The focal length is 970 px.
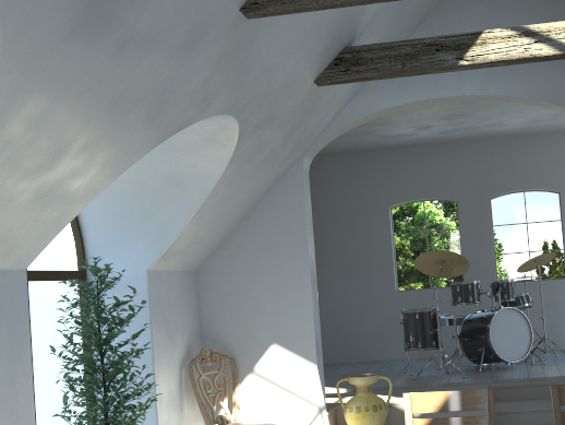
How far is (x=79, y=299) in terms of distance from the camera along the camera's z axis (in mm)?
7493

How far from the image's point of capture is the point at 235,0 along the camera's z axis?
5141 millimetres

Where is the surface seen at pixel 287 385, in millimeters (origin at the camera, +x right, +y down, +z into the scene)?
(45, 1493, 8368)

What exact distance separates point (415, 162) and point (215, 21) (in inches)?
336

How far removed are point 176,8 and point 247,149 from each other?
251cm

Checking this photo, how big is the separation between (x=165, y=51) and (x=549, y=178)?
904 cm

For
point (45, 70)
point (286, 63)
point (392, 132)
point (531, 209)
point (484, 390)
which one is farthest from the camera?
point (531, 209)

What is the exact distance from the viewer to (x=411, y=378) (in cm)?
1052

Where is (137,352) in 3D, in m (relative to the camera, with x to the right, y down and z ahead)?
(-1.00, 0.97, 6.81)

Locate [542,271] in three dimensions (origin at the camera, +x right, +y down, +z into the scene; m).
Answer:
(3.55, 0.80, 12.99)

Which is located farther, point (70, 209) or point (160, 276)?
point (160, 276)

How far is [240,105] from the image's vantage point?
6370 mm

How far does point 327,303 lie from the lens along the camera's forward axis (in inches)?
534

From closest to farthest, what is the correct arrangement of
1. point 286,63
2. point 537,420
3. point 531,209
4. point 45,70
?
point 45,70 → point 286,63 → point 537,420 → point 531,209

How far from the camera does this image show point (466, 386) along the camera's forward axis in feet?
31.7

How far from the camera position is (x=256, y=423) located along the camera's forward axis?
7.93 meters

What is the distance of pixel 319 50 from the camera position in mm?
6765

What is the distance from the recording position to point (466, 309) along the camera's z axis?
516 inches

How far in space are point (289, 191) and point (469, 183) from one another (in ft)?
17.6

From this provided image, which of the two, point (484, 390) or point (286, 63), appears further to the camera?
point (286, 63)

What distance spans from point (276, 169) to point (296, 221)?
529 millimetres

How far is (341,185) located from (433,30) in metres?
5.50
